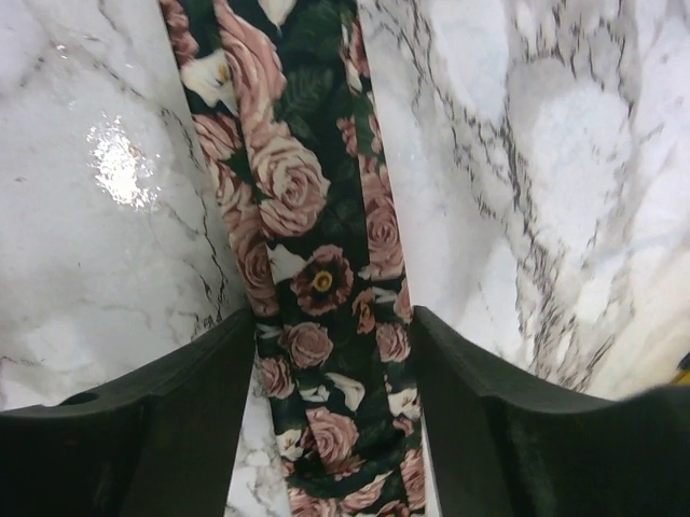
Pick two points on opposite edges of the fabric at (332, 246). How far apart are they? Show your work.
True size: about 5.4 cm
Opposite edges: (239, 270), (397, 230)
Apparent size = sqrt((397 - 239)^2 + (270 - 230)^2) = 163 px
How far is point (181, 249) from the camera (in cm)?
13.8
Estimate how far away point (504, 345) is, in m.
0.189
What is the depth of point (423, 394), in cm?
12.6
